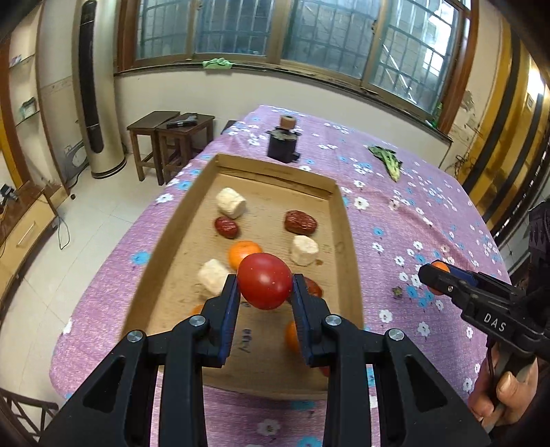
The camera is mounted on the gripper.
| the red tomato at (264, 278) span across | 0.03 meters |
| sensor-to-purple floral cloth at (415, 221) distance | 0.34 meters |
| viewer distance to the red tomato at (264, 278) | 0.10 meters |
